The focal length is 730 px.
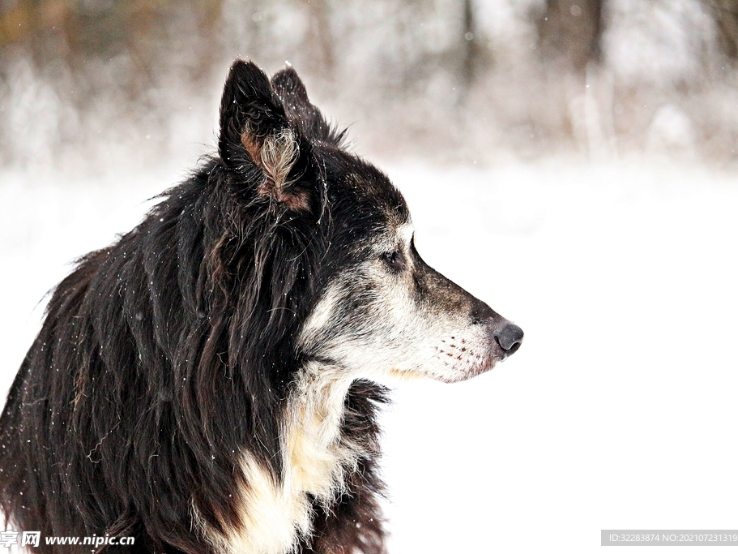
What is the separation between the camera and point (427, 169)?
971cm

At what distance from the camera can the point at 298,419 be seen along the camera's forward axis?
253 cm

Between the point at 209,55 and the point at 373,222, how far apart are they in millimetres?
8067

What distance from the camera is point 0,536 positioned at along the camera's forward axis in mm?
2805

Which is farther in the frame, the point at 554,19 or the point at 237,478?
the point at 554,19

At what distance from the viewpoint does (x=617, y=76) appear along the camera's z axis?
9802mm

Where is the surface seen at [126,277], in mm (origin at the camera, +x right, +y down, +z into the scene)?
(-805, 0, 2450)

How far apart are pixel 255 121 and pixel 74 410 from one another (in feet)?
3.72

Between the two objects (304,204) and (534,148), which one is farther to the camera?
(534,148)

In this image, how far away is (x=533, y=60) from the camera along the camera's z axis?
9.99 metres

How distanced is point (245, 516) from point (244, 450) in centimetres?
24

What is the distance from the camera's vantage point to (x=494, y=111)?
10073 mm

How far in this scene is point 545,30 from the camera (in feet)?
32.5

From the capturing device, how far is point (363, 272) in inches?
100

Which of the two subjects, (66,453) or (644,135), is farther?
(644,135)

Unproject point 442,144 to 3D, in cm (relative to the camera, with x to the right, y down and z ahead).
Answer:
(100, -179, 994)

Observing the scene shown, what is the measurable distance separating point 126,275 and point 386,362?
3.07ft

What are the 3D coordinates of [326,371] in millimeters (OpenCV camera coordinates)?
(-145, 327, 2537)

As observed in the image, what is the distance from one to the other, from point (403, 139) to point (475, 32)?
1.80 metres

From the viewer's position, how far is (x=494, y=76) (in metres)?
10.1

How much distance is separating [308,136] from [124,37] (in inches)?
322
